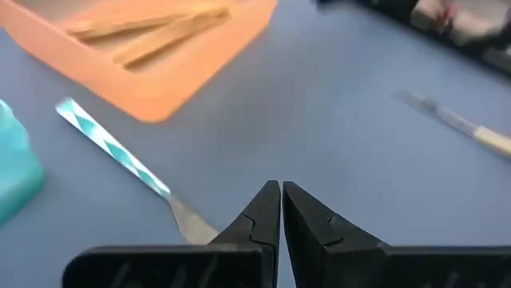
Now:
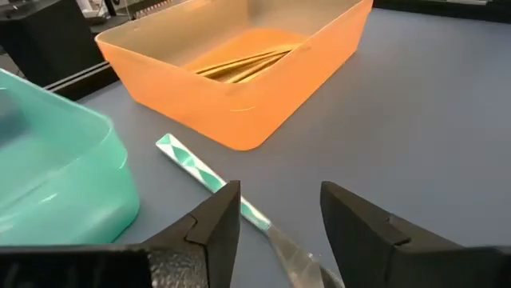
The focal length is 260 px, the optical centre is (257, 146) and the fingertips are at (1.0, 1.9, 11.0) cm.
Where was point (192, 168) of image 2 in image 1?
[98, 139]
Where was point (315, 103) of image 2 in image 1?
[221, 78]
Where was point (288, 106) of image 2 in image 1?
[194, 83]
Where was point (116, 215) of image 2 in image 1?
[19, 186]
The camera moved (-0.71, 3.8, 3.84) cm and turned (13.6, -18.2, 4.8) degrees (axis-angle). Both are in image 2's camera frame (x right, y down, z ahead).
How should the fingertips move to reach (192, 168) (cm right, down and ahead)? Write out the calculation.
In image 1: (98, 139)
Lens distortion: small
With the camera's turn undone = (98, 139) rotated by (-13.6, 18.2, -4.8) degrees = (196, 208)
Parallax in y = 208 − 168 = 40 px
Pixels from centre = 208 − 146 = 62 px
Depth = (focal length × move down − pixels from centre × move ahead) ÷ parallax = (260 × 3.8 − 62 × 3.84) ÷ 40 = (988 − 238.08) ÷ 40 = 749.92 ÷ 40 = 18.7 cm
Right of the camera = (x − centre x) × depth ÷ focal length = (192 − 257) × 18.7 ÷ 260 = -4.7 cm
Down from the camera = (y − centre y) × depth ÷ focal length = (168 − 146) × 18.7 ÷ 260 = 1.6 cm
From the fingertips = (right, down, depth) − fingertips = (-4.7, 1.6, 18.7) − (1.0, 1.9, 11.0) = (-5.7, -0.3, 7.7) cm
Between the fingers? no
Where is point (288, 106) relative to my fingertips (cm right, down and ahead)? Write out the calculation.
In image 1: (194, 83)
Lens distortion: small
With the camera's turn undone = (194, 83) rotated by (-13.6, 18.2, -4.8) degrees = (276, 149)
Parallax in y = 149 − 106 = 43 px
Pixels from centre = 149 − 146 = 3 px
Depth = (focal length × move down − pixels from centre × move ahead) ÷ parallax = (260 × 3.8 − 3 × 3.84) ÷ 43 = (988 − 11.52) ÷ 43 = 976.48 ÷ 43 = 22.7 cm
Right of the camera = (x − centre x) × depth ÷ focal length = (288 − 257) × 22.7 ÷ 260 = 2.7 cm
Down from the camera = (y − centre y) × depth ÷ focal length = (106 − 146) × 22.7 ÷ 260 = -3.5 cm
From the fingertips = (right, down, depth) − fingertips = (2.7, -3.5, 22.7) − (1.0, 1.9, 11.0) = (1.7, -5.4, 11.7) cm
Between the fingers? no
